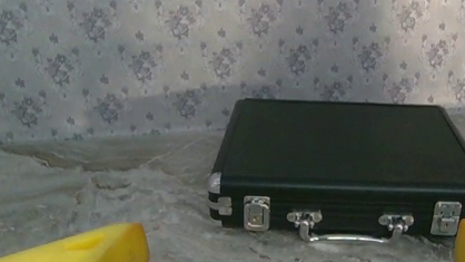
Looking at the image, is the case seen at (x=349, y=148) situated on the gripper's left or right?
Right

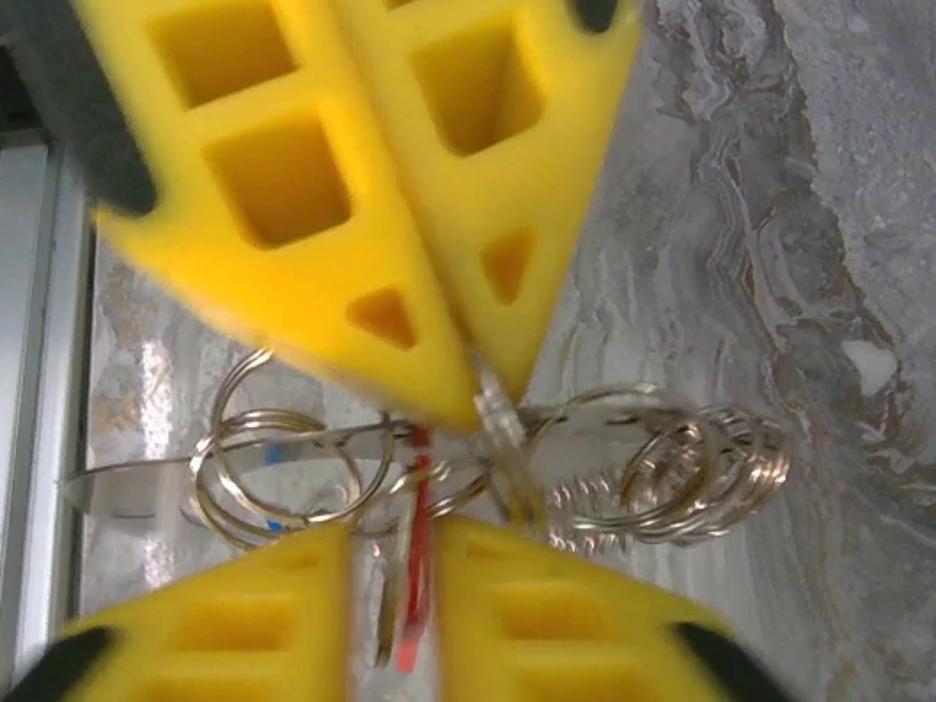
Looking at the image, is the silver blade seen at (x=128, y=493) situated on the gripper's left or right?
Left

